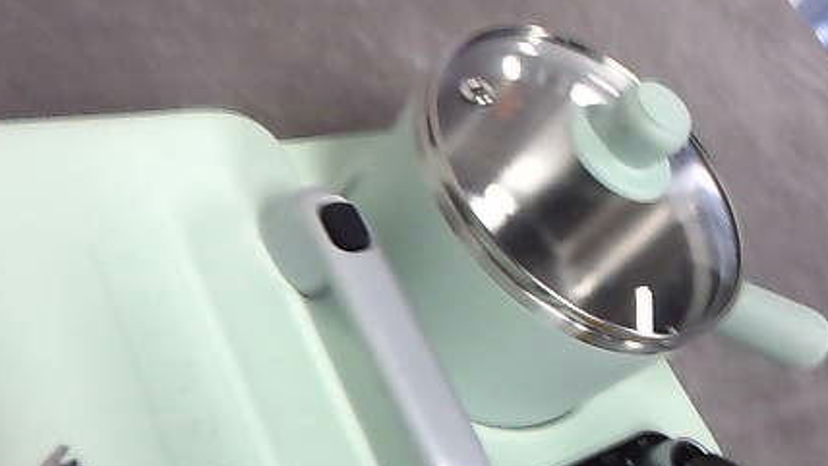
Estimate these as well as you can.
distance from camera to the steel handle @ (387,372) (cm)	28.7
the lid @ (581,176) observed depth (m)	0.337
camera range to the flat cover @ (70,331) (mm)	282
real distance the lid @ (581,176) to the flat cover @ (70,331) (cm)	19.2
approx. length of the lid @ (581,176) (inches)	5.9
